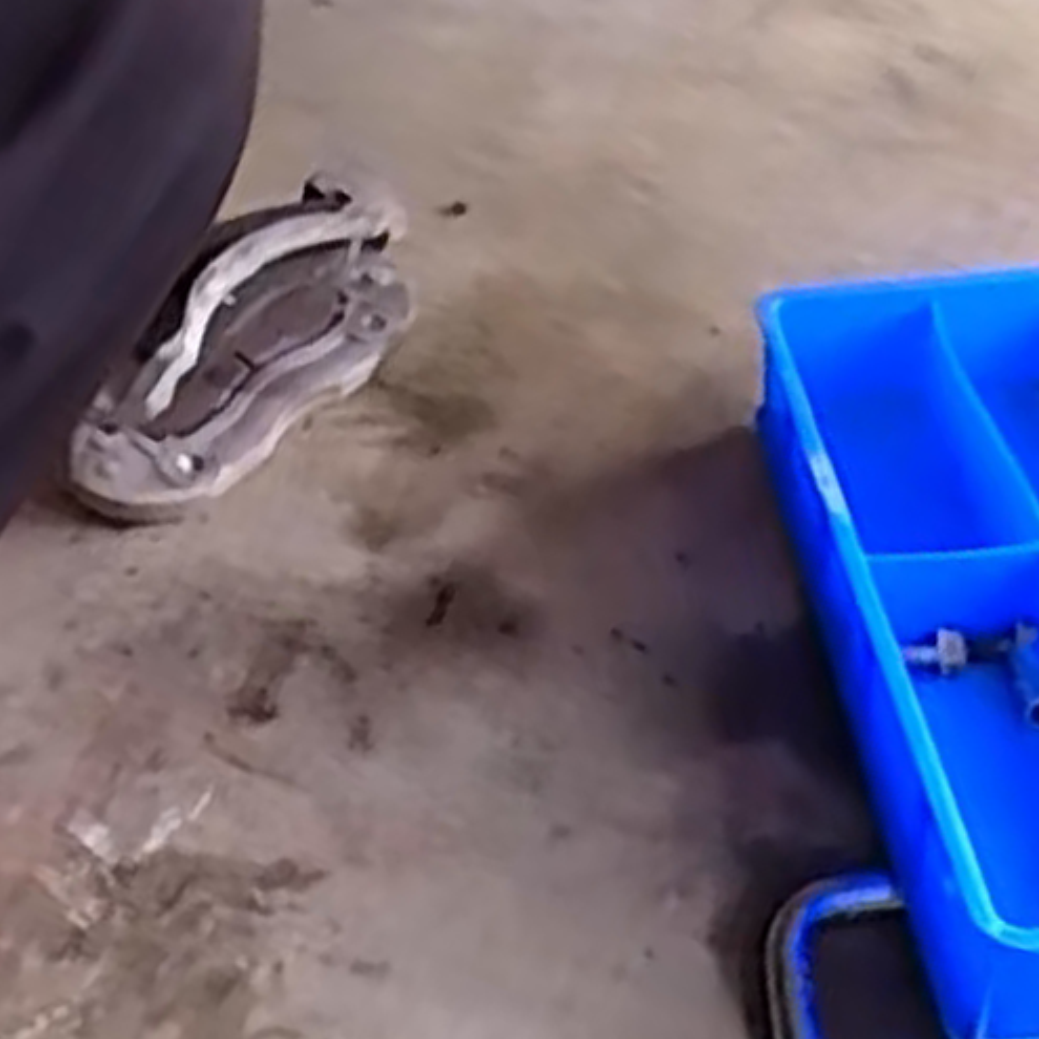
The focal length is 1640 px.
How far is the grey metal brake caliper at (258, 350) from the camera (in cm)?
72.6
